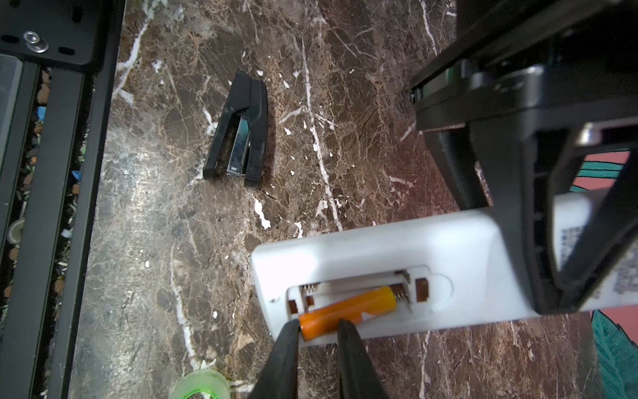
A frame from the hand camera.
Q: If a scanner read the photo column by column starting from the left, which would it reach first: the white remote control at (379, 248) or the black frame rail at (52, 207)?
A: the black frame rail
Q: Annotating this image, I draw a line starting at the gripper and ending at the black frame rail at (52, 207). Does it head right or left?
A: left
